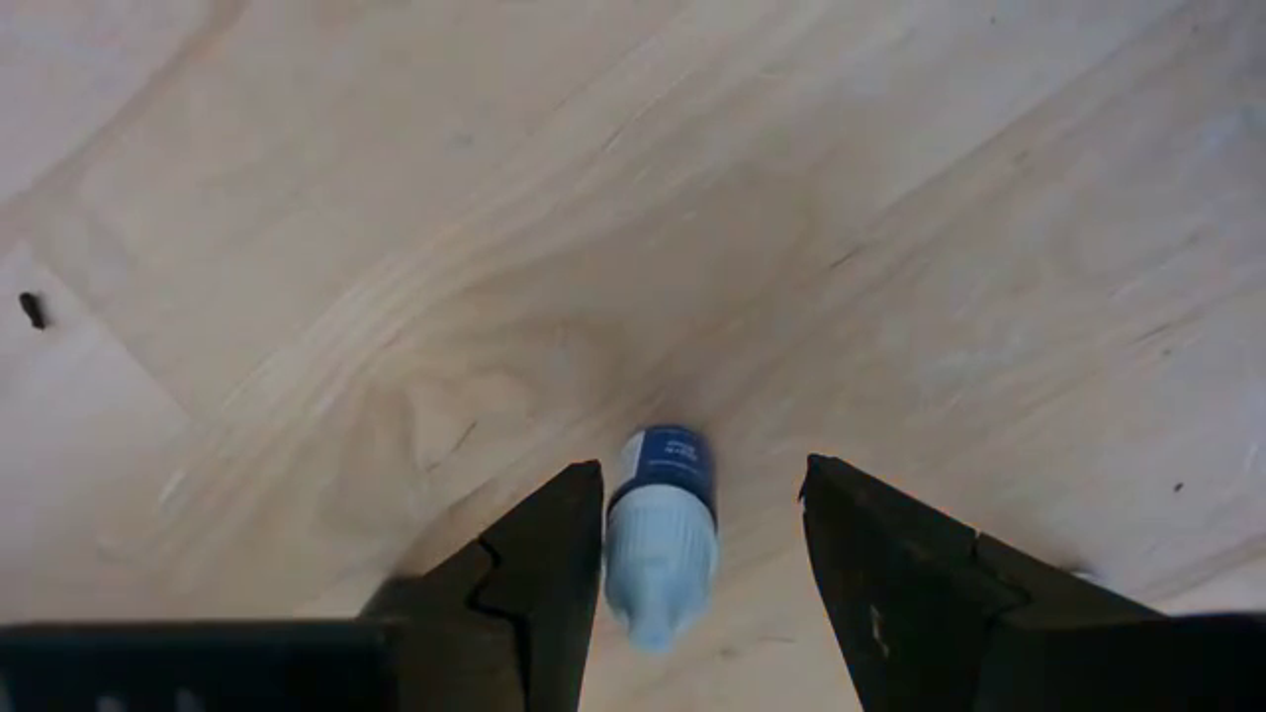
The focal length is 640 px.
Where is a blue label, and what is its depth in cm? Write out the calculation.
Position in the image: (673, 457)
Endpoints: (627, 461), (713, 472)
Apparent size = sqrt((713 - 627)^2 + (472 - 461)^2) = 87 px
Physical size: about 1.5 cm
Depth = focal length * physical size / apparent size = 640 * 1.5 / 87 = 11.0 cm
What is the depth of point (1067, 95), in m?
0.10
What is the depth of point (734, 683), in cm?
13.9
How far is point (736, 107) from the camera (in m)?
0.10
